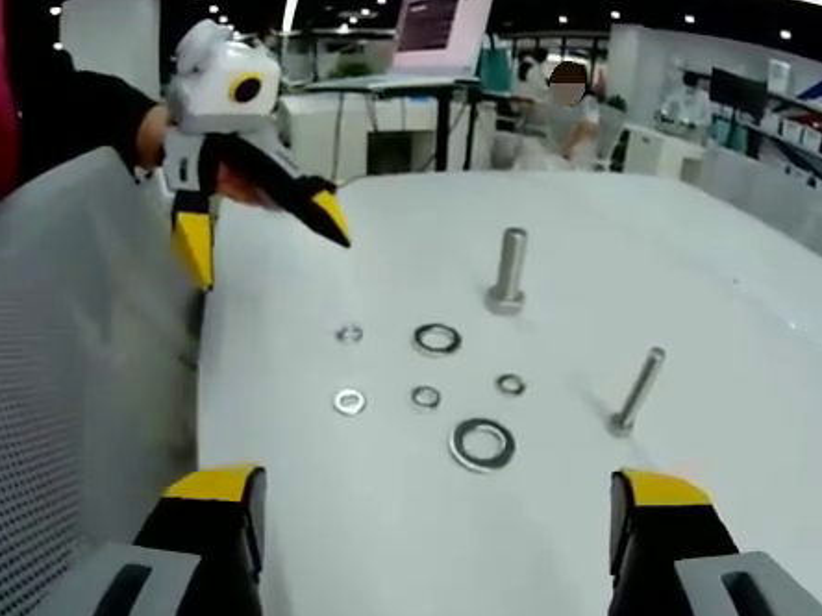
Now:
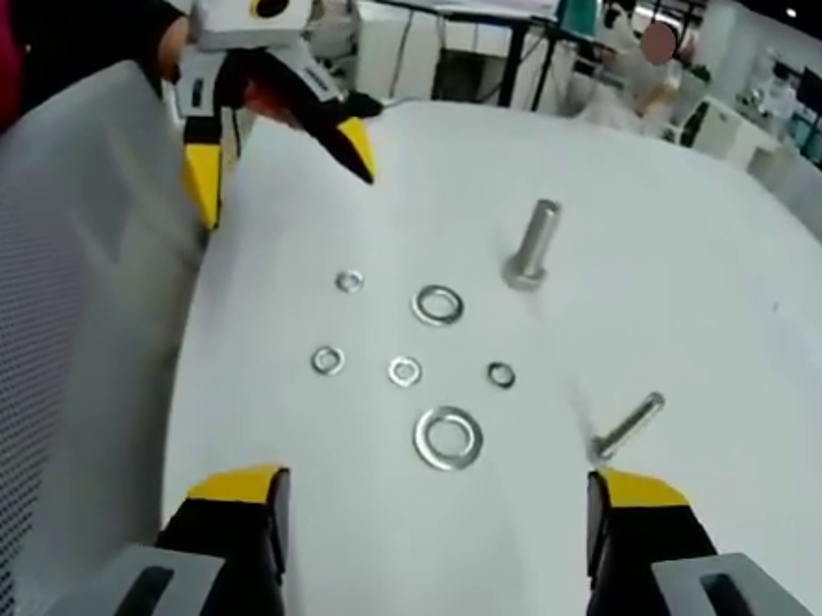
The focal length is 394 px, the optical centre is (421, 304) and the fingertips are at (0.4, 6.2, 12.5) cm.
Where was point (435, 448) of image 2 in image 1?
[471, 454]
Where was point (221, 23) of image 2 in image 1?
[201, 107]
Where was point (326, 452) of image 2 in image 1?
[369, 479]
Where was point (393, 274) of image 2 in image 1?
[388, 320]
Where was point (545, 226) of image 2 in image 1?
[516, 251]
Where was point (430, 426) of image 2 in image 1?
[462, 437]
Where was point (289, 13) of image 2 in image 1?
[261, 98]
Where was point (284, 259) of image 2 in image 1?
[282, 324]
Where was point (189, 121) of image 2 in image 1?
[178, 194]
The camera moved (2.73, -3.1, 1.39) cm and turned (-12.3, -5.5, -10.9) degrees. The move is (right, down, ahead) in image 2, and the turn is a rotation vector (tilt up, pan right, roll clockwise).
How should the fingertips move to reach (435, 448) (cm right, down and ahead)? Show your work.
Same point in image 1: (471, 454)
Lens distortion: small
Corrected for the turn = (471, 454) rotated by (12.3, 5.5, 10.9) degrees = (485, 375)
Parallax in y = 375 - 448 = -73 px
Pixels from centre = 375 - 304 = 71 px
Depth = (focal length * move down - pixels from centre * move ahead) / parallax = (394 * (-3.1) - 71 * 1.39) / (-73) = (-1221.4 - 98.69) / (-73) = -1320.09 / (-73) = 18.1 cm
Right of the camera ≈ 0.7 cm
Down from the camera ≈ 6.9 cm
From the fingertips = (right, down, depth) - fingertips = (0.7, 6.9, 18.1) - (0.4, 6.2, 12.5) = (0.3, 0.7, 5.6) cm
Between the fingers? no
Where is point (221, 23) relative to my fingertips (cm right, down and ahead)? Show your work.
Same point in image 1: (201, 107)
Lens distortion: too large to triangulate
Depth by eye ≈ 15.8 cm
Right of the camera ≈ -11.3 cm
Down from the camera ≈ -15.8 cm
From the fingertips = (right, down, depth) - fingertips = (-11.3, -15.8, 15.8) - (0.4, 6.2, 12.5) = (-11.7, -22.0, 3.3) cm
Between the fingers? no
